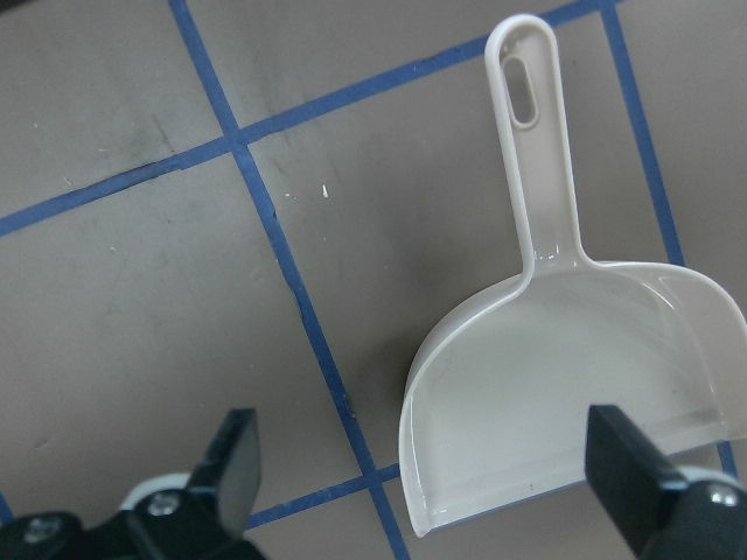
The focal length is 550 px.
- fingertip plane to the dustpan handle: 131mm
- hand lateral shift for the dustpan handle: 66mm to the right
